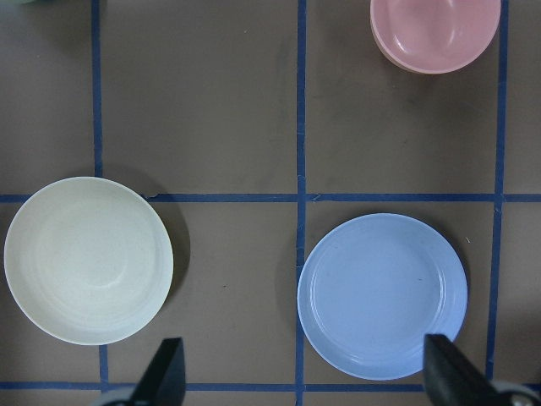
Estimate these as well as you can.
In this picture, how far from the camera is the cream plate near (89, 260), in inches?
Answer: ~18.9 inches.
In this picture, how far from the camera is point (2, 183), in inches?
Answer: ~19.0 inches.
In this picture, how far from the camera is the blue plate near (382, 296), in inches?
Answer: ~19.1 inches.
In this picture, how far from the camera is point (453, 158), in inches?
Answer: ~18.8 inches.
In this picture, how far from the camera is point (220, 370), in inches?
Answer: ~19.5 inches.
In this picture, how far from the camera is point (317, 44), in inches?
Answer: ~18.4 inches.
